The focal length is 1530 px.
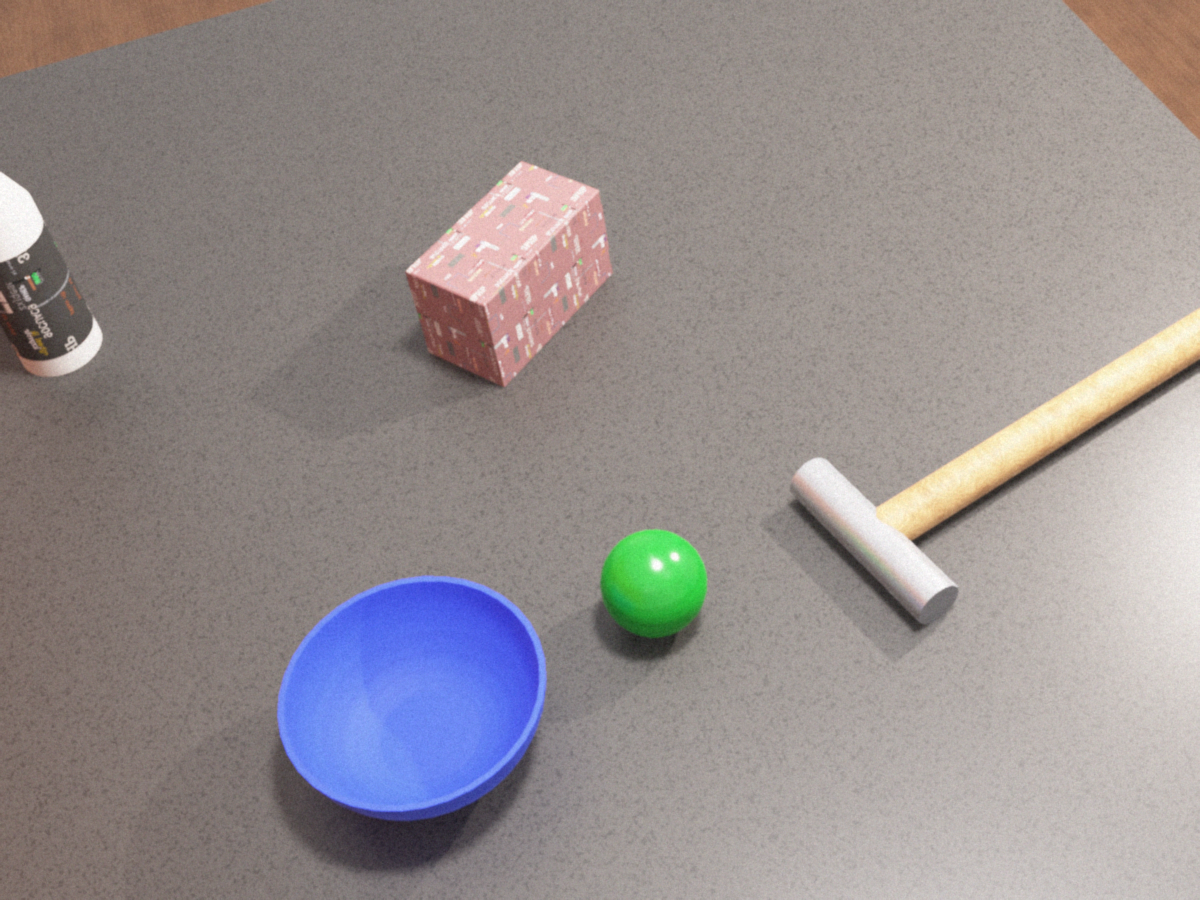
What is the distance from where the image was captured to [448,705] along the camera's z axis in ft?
2.648

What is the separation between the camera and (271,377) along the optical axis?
0.989m

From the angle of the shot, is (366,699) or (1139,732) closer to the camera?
(1139,732)

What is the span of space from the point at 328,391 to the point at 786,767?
0.391 metres

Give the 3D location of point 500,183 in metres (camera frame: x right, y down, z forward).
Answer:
(-0.063, -0.169, 0.975)

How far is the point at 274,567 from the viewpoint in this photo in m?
0.887

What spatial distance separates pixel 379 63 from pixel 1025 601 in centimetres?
67.8

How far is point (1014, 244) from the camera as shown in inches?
38.77

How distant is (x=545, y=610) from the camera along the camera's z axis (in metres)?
0.844

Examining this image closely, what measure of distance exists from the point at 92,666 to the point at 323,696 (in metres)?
0.153

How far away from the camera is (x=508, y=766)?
2.404ft

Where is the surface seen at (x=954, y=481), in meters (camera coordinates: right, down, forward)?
(0.193, 0.017, 0.836)

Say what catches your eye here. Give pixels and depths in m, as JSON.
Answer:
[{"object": "bowl", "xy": [413, 698], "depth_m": 0.812}, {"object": "hammer", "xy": [979, 472], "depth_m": 0.839}]

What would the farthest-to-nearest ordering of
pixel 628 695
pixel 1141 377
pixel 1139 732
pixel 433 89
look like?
pixel 433 89 → pixel 1141 377 → pixel 628 695 → pixel 1139 732

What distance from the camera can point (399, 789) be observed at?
0.777m

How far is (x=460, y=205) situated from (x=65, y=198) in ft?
1.002

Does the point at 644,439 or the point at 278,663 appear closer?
the point at 278,663

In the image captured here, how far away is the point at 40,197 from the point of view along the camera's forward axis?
1.143 meters
